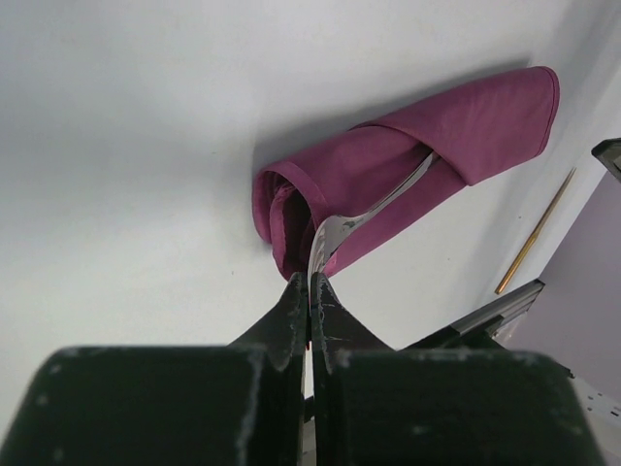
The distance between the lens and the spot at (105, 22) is 11.9 centimetres.
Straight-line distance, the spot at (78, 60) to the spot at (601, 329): 97.6 centimetres.
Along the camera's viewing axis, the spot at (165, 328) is 20.4 centimetres out.
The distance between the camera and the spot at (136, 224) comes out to 16.2 centimetres.
